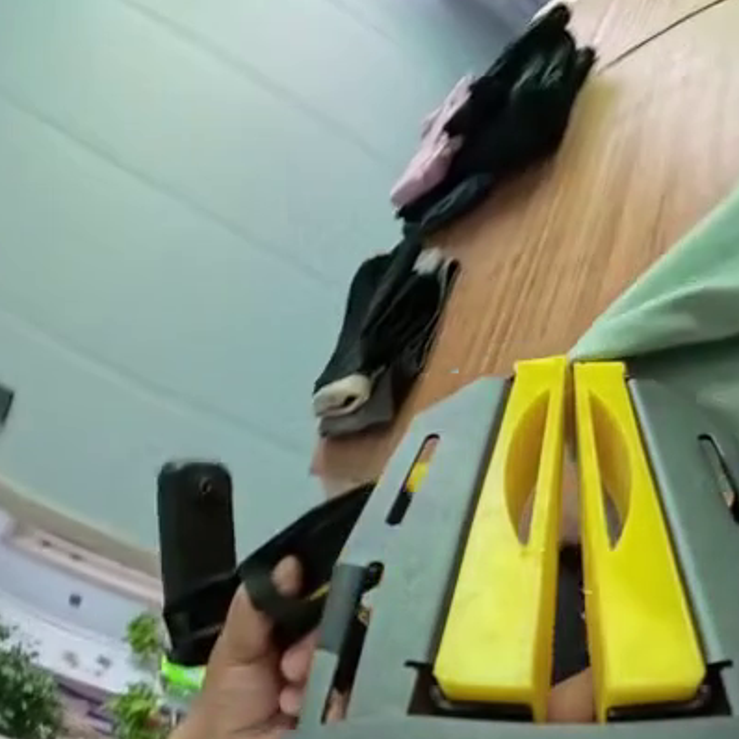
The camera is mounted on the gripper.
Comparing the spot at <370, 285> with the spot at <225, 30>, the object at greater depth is the spot at <225, 30>.
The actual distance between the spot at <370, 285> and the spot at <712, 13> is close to 0.95 m.
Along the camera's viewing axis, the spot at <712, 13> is 0.69 m out.
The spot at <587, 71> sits 1.03 m from the camera.
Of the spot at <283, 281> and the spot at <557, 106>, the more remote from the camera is the spot at <283, 281>.
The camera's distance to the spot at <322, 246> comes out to 2.49 m.
